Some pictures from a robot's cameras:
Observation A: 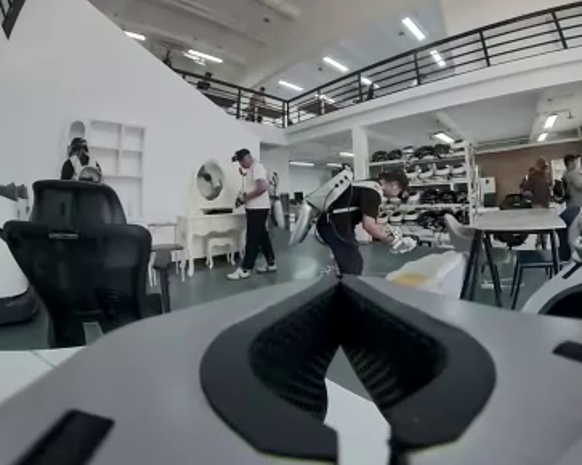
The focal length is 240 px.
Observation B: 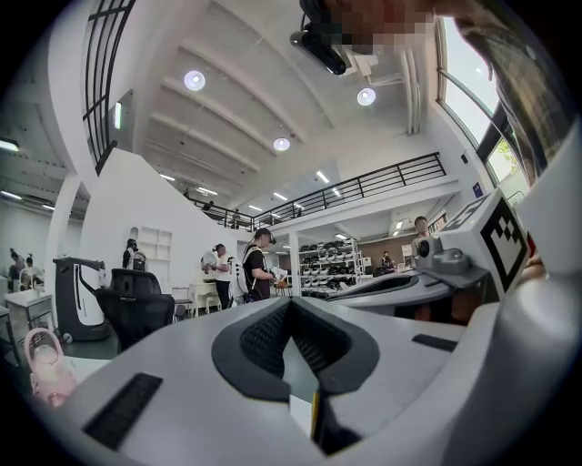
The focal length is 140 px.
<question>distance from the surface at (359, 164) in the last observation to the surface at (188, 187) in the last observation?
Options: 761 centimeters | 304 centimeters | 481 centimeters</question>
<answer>761 centimeters</answer>
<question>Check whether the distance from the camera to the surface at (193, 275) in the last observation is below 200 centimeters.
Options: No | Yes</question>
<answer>No</answer>
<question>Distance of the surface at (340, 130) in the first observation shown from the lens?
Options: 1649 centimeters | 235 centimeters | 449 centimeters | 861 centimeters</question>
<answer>449 centimeters</answer>
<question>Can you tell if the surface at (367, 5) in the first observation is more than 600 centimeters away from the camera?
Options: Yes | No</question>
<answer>No</answer>
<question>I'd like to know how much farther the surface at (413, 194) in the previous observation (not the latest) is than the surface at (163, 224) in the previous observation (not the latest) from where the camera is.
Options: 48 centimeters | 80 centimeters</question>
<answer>80 centimeters</answer>
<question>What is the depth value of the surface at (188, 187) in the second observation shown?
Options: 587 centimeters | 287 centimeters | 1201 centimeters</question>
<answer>587 centimeters</answer>
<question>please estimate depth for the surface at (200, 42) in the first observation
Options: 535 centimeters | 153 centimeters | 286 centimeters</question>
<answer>535 centimeters</answer>
